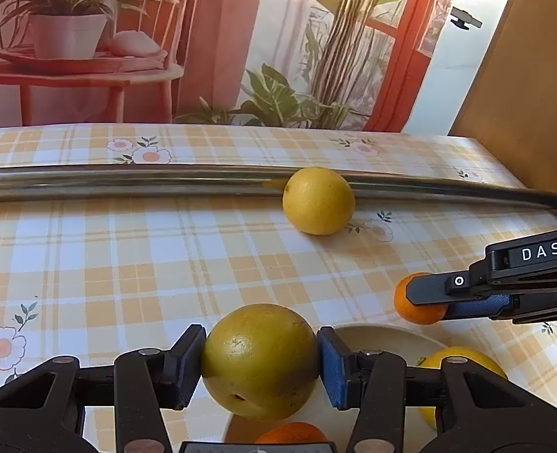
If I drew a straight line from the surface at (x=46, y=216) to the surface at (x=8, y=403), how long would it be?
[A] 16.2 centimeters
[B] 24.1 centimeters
[B] 24.1 centimeters
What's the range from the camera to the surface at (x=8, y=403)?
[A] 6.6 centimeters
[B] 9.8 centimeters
[A] 6.6 centimeters
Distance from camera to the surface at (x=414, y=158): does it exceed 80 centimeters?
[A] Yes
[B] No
[B] No
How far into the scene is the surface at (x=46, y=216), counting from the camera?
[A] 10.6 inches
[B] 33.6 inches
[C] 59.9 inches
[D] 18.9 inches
[A] 10.6 inches
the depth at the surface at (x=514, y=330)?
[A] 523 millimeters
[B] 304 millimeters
[B] 304 millimeters
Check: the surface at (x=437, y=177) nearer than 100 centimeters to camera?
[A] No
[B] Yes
[B] Yes
